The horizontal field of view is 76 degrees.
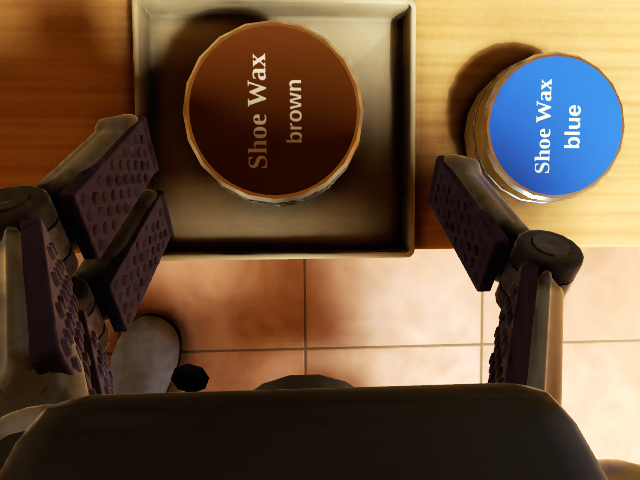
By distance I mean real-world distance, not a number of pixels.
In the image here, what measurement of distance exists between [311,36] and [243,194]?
2.66 inches

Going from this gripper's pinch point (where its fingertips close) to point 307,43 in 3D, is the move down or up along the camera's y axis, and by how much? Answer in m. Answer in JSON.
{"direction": "up", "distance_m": 0.063}

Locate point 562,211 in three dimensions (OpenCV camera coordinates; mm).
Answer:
(133, -16, 224)

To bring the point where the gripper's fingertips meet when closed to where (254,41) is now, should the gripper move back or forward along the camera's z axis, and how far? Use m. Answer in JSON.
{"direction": "forward", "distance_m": 0.027}

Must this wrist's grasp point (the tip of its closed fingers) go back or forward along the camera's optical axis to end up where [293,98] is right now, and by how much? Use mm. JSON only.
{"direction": "forward", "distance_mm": 29}

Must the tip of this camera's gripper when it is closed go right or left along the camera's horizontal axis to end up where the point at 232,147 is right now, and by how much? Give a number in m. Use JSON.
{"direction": "left", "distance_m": 0.028}

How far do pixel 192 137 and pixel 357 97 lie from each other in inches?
2.65

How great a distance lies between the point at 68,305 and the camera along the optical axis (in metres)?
0.075

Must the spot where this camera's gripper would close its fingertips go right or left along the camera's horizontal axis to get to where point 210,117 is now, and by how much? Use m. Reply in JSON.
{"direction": "left", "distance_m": 0.036}

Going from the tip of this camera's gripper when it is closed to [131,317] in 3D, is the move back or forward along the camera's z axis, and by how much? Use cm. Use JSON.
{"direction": "back", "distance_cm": 1.8}

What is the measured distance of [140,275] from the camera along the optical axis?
119 mm

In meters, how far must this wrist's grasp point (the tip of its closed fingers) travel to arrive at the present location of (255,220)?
0.084

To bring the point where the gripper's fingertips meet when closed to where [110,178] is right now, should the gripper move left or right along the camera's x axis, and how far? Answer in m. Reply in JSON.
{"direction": "left", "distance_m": 0.045}

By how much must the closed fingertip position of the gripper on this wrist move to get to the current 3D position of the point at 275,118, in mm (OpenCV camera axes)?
(-11, -33, 29)

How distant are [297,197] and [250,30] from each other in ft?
0.220

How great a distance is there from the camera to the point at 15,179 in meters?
0.207

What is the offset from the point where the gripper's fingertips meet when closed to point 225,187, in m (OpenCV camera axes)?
(-0.031, -0.006, 0.031)

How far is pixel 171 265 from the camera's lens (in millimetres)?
657

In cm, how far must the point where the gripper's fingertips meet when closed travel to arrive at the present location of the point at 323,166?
3.6

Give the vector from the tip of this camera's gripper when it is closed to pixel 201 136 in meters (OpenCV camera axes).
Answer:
(-0.040, -0.026, 0.028)
